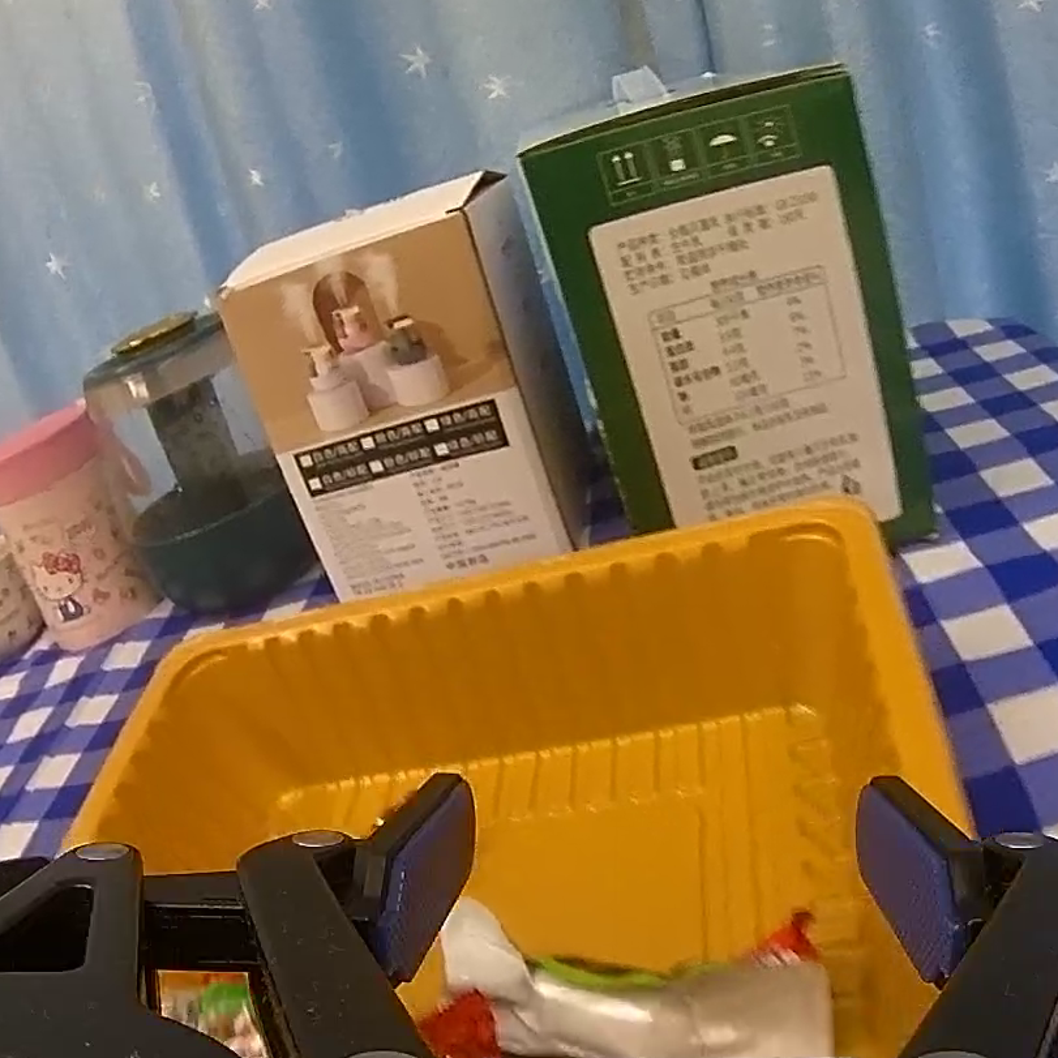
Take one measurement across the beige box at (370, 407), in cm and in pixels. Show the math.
True span ~ 15.2 cm
Endpoints: (269, 439), (556, 351)
Span in the image = sqrt((556 - 269)**2 + (439 - 351)**2) = 300 px
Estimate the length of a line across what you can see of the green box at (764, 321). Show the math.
True span ~ 12.4 cm
Endpoints: (583, 362), (895, 292)
Span in the image = sqrt((895 - 583)**2 + (362 - 292)**2) = 320 px
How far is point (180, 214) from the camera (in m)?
0.712
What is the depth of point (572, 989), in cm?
23.2
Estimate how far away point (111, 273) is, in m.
0.764
